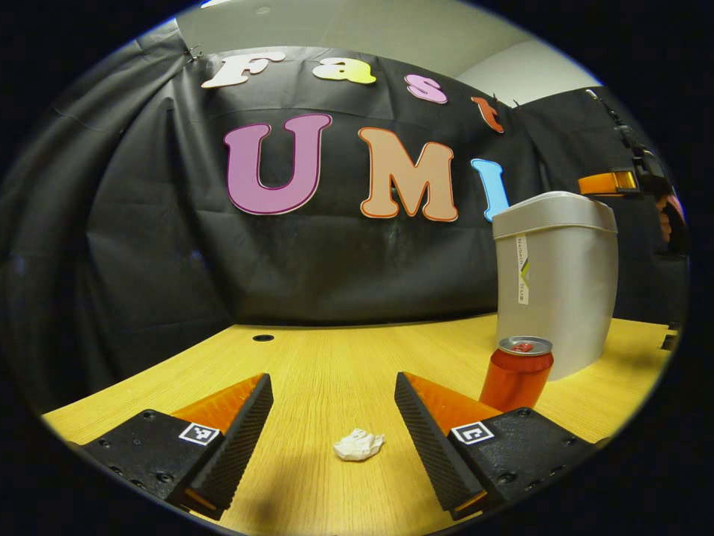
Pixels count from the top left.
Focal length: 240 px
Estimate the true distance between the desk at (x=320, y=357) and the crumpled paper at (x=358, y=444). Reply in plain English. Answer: About 26.3 cm apart.
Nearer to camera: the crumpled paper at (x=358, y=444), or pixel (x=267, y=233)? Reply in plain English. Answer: The crumpled paper at (x=358, y=444) is closest.
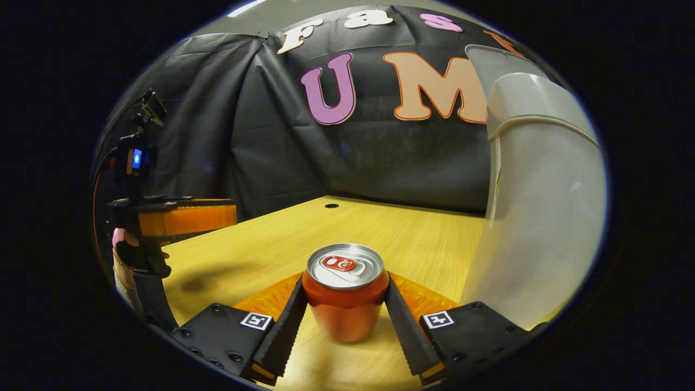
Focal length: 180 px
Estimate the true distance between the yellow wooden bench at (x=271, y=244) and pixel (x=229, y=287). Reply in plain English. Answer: About 17.6 cm apart.
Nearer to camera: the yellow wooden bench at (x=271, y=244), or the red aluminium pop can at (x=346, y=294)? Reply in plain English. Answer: The red aluminium pop can is closest.
